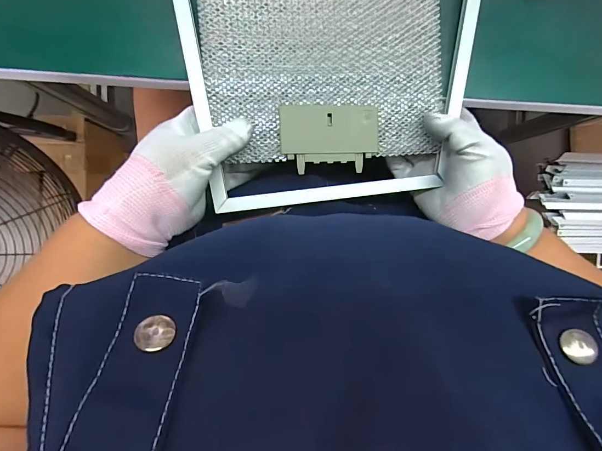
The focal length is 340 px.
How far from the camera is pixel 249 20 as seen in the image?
288 millimetres

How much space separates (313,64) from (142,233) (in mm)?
196

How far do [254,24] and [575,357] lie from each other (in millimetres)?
309

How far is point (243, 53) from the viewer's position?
29.0 centimetres

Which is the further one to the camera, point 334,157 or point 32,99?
point 32,99

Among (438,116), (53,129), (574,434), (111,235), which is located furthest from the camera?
(53,129)

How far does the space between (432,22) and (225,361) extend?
0.313 m

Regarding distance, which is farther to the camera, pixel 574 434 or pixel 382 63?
pixel 382 63

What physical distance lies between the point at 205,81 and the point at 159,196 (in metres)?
0.107

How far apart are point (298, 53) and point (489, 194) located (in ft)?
0.643

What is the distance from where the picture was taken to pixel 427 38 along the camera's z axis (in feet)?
0.968

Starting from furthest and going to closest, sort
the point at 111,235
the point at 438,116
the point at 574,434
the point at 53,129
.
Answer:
the point at 53,129, the point at 438,116, the point at 111,235, the point at 574,434

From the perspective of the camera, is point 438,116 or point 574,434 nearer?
point 574,434

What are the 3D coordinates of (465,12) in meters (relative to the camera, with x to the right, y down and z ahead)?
(0.142, -0.182, 0.290)

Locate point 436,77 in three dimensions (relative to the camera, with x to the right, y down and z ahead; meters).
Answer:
(0.120, -0.130, 0.297)

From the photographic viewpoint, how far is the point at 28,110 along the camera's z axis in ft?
2.587

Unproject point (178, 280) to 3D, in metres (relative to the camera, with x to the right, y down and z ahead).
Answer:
(-0.050, 0.023, 0.142)

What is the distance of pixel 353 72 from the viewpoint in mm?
300

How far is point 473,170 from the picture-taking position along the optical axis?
0.861 ft

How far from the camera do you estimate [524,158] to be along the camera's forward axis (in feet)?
3.662

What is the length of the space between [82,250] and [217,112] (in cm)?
14.4

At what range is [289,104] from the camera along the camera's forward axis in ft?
0.968

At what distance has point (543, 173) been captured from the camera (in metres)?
0.484
